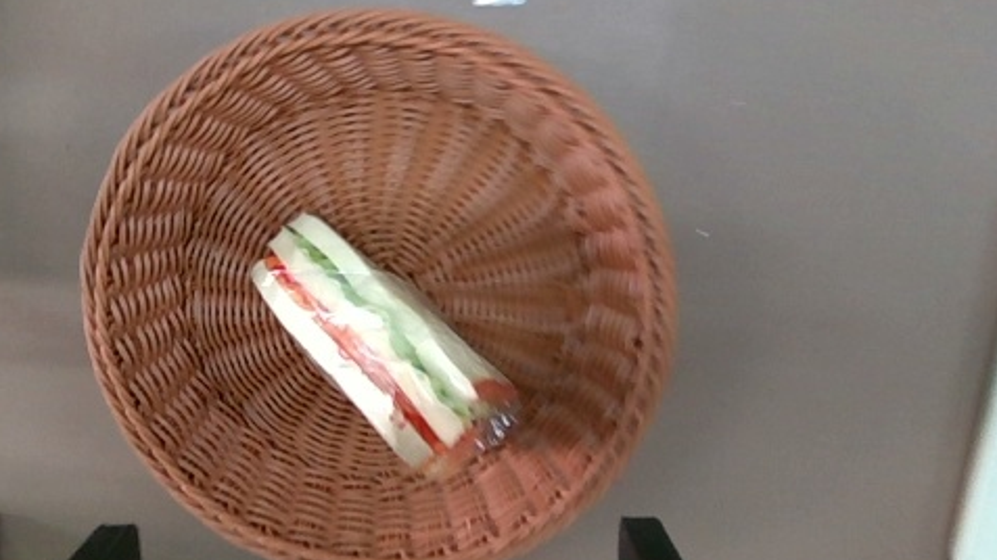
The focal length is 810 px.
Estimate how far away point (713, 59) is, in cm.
42.8
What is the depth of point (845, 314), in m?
0.45
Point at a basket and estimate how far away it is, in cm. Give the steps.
Location: (462, 166)
Edges: (84, 295), (674, 295)
Span in pixels = 674 − 84 = 590 px
Real span ≈ 29.3 cm
Depth = focal length × real span ÷ span in pixels = 810 × 29.3 ÷ 590 = 40.2 cm
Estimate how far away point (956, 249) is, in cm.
44.1
